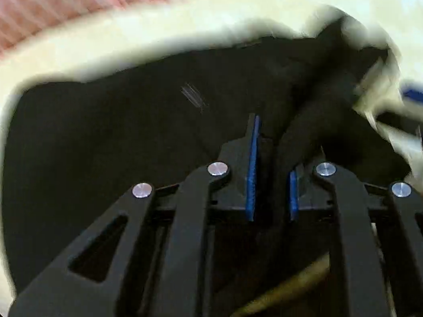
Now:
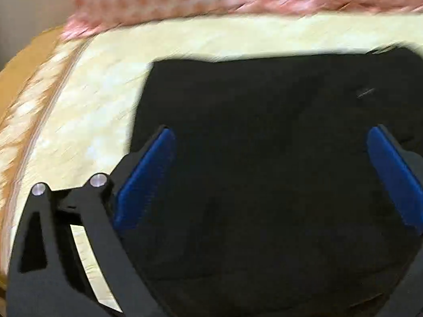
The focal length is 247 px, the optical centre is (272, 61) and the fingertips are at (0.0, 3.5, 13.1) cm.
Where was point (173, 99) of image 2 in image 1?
[29, 131]
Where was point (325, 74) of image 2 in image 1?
[154, 82]
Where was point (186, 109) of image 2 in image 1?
[37, 141]
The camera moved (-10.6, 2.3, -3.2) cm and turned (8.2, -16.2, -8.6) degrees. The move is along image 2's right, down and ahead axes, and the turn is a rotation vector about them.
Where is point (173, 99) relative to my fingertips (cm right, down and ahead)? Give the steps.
Same point in image 1: (29, 131)
Lens distortion: too large to triangulate
Depth ≈ 23.8 cm
Right of the camera ≈ -10.3 cm
Down from the camera ≈ 3.9 cm
From the fingertips = (right, down, depth) - fingertips = (-10.3, 3.9, 23.8) - (0.0, 3.5, 13.1) = (-10.3, 0.4, 10.7) cm
If I closed now, would that point be between the fingertips? no
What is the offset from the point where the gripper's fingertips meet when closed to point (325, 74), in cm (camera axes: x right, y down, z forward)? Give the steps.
Same point in image 1: (154, 82)
Lens distortion: noticeable, but triangulation still works here
Without the rotation = (154, 82) rotated by (-8.2, 16.2, 8.6) degrees = (226, 103)
Disparity in x = 226 - 325 = -99 px
Pixels from centre = 226 - 272 = -46 px
Depth = (focal length × move right - pixels from centre × move ahead) / disparity = (247 × (-10.6) - (-46) × (-3.2)) / (-99) = (-2618.2 - 147.2) / (-99) = -2765.4 / (-99) = 27.9 cm
Right of the camera = (x - centre x) × depth / focal length = (325 - 272) × 27.9 / 247 = 6.0 cm
Down from the camera = (y - centre y) × depth / focal length = (74 - 61) × 27.9 / 247 = 1.5 cm
From the fingertips = (right, down, depth) - fingertips = (6.0, 1.5, 27.9) - (0.0, 3.5, 13.1) = (6.0, -2.0, 14.8) cm
If I closed now, would that point be between the fingertips? no
